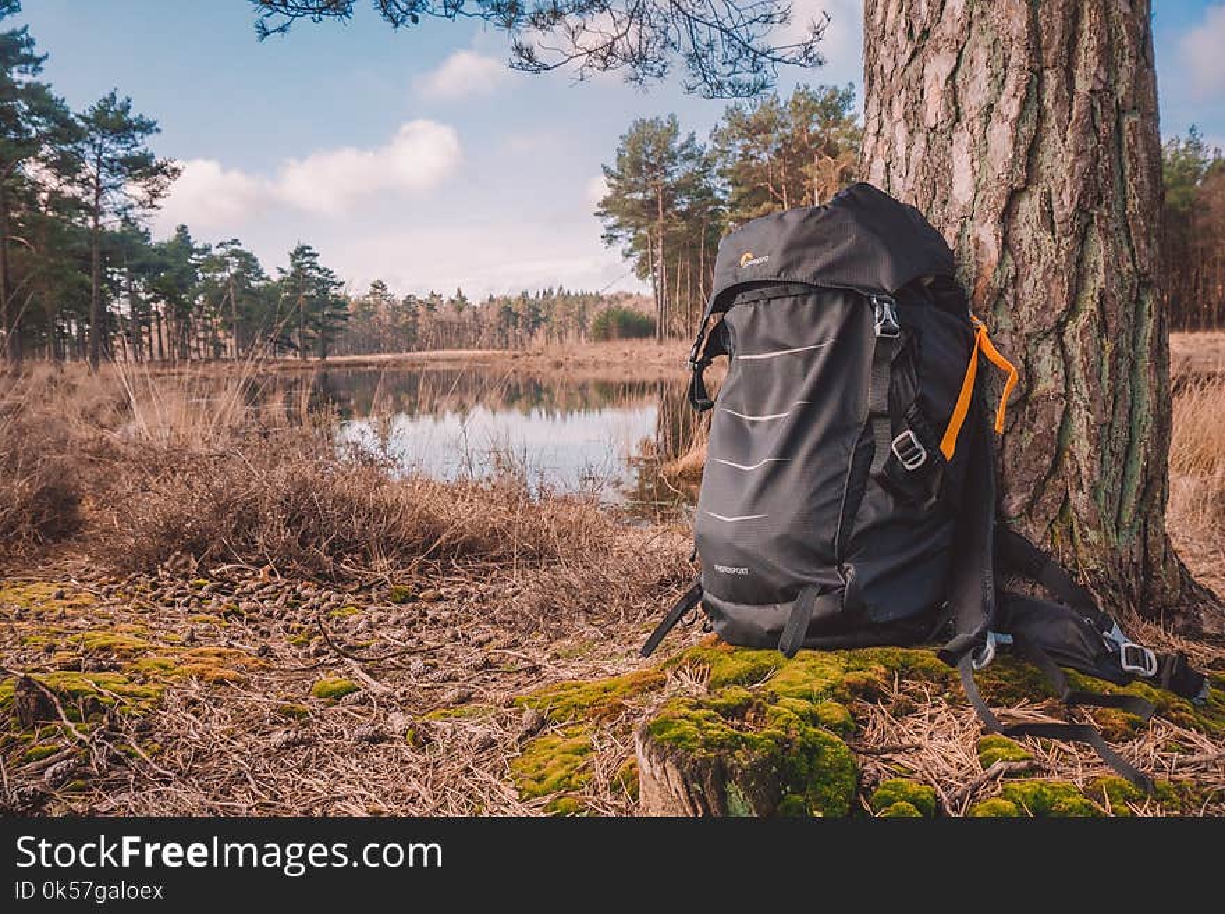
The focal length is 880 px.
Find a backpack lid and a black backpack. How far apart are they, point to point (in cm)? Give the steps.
Backpack lid: at (834, 246), depth ~ 96.0 cm
Black backpack: at (876, 468), depth ~ 93.2 cm
Gap across the image ~ 24.5 cm
Depth gap = 96.0 - 93.2 = 2.8 cm
Straight-line distance = sqrt(gap across the image**2 + depth gap**2) = sqrt(24.5**2 + 2.8**2) = 24.7 cm
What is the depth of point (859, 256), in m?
0.948
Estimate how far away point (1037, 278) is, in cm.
103.2
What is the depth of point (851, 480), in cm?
93.6
